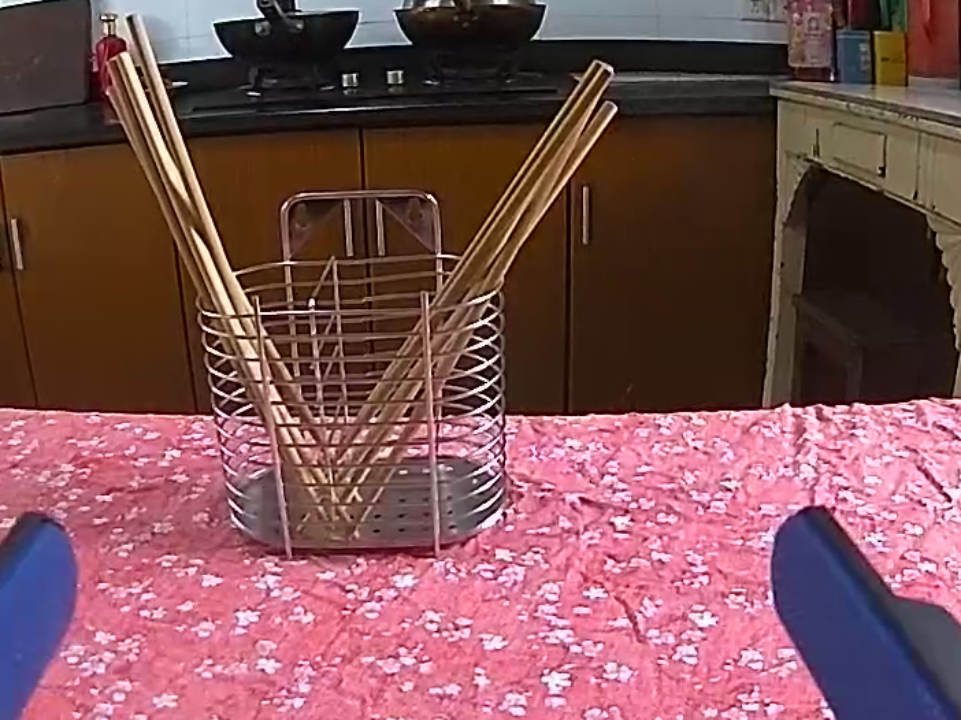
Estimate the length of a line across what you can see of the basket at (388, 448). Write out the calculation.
Physical size ≈ 14.6 cm
Edges: (208, 376), (502, 369)
Size in the image = √((502 - 208)² + (376 - 369)²) = 294 px
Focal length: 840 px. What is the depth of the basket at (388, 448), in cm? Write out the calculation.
Distance = focal length × physical size / size in the image = 840 × 14.6 / 294 = 41.7 cm
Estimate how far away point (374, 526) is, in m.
0.408
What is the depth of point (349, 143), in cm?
150.2
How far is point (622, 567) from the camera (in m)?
0.385
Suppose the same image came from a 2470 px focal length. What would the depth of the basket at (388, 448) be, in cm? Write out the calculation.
Distance = focal length × physical size / size in the image = 2470 × 14.6 / 294 = 122.7 cm
